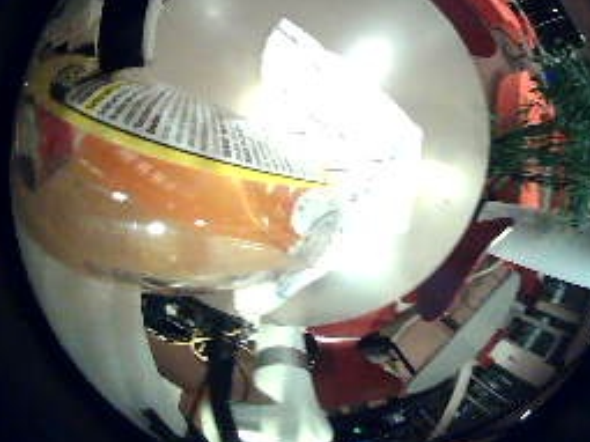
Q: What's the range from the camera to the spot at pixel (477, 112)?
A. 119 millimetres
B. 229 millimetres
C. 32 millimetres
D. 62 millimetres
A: B
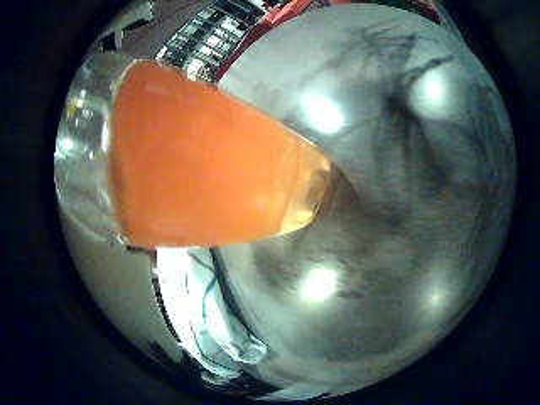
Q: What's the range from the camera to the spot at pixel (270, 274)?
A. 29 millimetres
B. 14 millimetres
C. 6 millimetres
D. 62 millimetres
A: D
